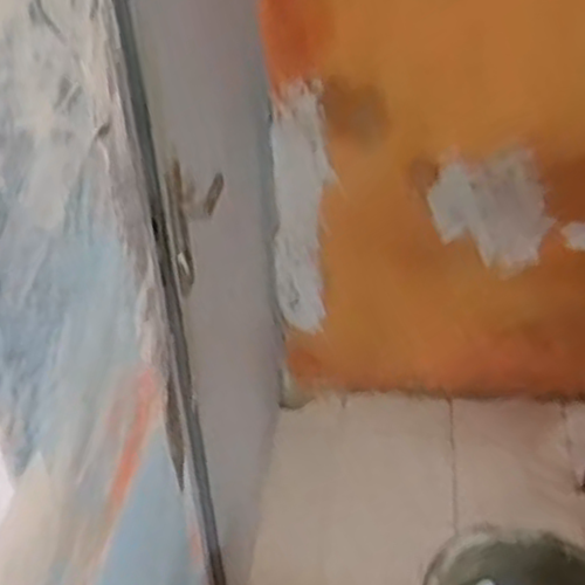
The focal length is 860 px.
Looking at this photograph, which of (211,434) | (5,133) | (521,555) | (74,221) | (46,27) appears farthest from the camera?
(211,434)

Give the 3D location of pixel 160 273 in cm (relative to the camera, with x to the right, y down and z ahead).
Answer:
(-18.7, -2.6, 122.0)

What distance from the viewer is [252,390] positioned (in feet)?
7.155

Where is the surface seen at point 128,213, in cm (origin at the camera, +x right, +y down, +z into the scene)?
(-20.7, -9.8, 108.7)

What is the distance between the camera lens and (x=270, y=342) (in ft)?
7.437

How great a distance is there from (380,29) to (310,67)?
0.632 feet

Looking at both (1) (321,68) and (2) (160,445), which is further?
(1) (321,68)

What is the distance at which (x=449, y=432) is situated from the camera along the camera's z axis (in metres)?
2.356

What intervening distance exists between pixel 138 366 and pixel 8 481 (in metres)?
0.388

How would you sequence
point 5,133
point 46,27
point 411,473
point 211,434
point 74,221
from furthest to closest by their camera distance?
point 411,473, point 211,434, point 74,221, point 46,27, point 5,133

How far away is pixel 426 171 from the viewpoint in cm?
217.8

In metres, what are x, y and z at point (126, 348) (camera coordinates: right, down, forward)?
(-0.214, 0.073, 1.101)

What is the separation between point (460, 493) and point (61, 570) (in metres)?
1.470

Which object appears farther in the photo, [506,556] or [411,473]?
[411,473]

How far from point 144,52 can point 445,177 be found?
1.205 metres

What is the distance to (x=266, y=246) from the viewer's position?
2.184m

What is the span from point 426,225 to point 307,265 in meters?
0.334

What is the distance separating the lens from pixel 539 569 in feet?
4.018

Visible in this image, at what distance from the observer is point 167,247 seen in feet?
4.034

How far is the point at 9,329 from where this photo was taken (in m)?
0.762

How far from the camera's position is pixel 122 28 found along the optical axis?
104.0 centimetres

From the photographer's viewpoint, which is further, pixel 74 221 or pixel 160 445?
pixel 160 445

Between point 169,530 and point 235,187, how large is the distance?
0.852m
